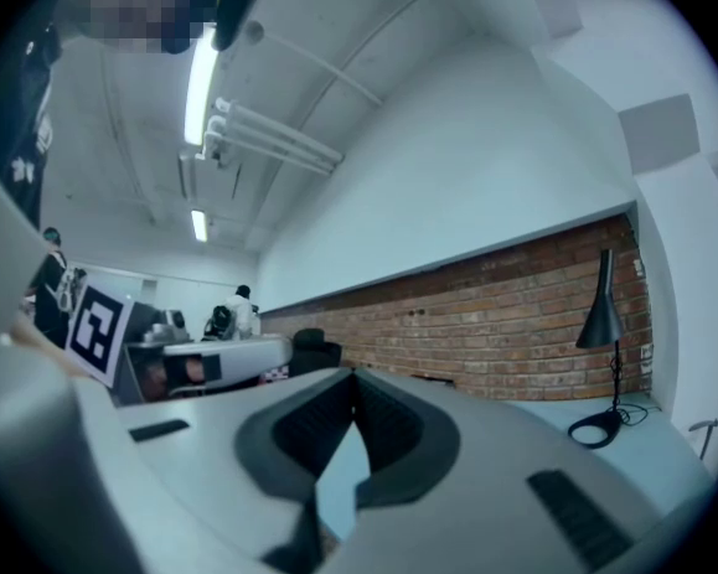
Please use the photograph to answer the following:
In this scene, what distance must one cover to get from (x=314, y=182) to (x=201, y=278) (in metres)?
3.384

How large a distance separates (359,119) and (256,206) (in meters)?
2.266

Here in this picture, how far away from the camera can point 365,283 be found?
121.7 centimetres

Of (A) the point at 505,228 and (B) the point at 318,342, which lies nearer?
(A) the point at 505,228

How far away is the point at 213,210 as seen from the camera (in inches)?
97.39

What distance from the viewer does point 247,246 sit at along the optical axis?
397.1cm

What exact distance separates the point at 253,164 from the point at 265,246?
2.231m

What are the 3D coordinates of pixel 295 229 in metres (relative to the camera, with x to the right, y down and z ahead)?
(-0.872, -0.782, 2.391)

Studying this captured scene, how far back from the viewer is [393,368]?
1.102 m

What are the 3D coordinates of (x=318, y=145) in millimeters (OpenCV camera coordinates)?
(-389, -1340, 1458)

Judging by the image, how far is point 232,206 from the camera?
268.3 centimetres

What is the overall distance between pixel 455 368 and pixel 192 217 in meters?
3.802

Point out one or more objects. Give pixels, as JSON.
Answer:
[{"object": "lamp", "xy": [600, 325]}]

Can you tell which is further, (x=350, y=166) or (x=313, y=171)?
(x=313, y=171)

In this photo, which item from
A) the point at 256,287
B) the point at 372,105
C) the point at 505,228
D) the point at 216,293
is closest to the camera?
the point at 505,228

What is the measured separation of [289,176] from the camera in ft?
7.115

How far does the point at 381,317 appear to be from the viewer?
48.73 inches

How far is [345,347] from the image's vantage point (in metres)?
1.505
